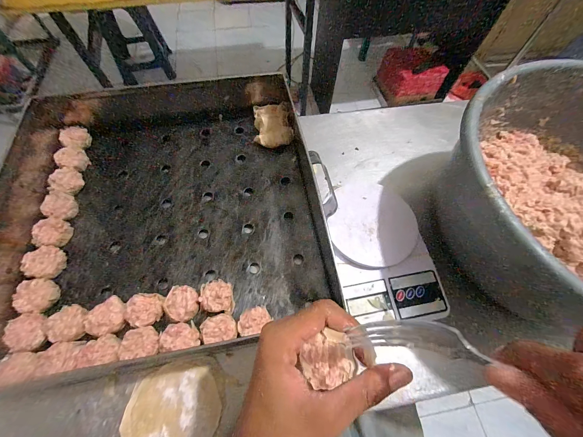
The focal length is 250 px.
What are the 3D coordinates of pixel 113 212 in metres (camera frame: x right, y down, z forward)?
(-0.275, -0.010, 0.384)

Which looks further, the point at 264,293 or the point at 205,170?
the point at 205,170

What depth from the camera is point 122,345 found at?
11.03 inches

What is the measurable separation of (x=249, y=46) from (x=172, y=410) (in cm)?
231.9

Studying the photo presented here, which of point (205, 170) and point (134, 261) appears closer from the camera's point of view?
point (134, 261)

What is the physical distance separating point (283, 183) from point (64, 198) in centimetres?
33.1

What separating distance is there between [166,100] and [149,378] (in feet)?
1.409

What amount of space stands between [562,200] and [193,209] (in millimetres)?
538

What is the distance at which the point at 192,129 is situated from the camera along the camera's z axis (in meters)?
0.454

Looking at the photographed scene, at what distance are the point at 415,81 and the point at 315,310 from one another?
1753 millimetres

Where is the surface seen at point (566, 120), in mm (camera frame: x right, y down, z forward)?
(432, -153, 389)

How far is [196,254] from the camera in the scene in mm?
363

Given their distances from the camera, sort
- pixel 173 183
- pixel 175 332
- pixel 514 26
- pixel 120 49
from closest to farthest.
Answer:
pixel 175 332 → pixel 173 183 → pixel 514 26 → pixel 120 49

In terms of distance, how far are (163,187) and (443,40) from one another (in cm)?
168.9

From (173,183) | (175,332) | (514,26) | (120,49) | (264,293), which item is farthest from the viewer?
(120,49)

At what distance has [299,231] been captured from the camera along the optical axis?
1.238ft

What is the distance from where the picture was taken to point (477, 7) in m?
1.194

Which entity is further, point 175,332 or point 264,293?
point 264,293

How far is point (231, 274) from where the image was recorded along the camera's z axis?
35.0cm

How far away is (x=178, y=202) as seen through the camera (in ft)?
1.321

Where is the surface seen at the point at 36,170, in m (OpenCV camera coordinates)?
(-0.385, -0.073, 0.374)

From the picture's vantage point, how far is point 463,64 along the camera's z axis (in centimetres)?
137.8

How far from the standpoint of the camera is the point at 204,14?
1742 millimetres
